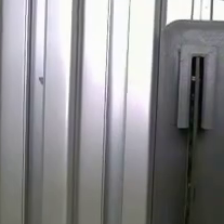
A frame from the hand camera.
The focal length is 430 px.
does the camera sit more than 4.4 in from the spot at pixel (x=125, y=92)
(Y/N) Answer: Y
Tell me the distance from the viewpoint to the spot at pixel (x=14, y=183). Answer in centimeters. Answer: 21.8 cm
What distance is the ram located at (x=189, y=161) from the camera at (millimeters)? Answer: 198 mm
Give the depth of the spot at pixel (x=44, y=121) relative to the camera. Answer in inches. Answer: 8.5 in
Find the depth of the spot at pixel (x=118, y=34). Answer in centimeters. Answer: 21.1 cm
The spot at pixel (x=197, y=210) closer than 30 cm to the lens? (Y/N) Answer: Y
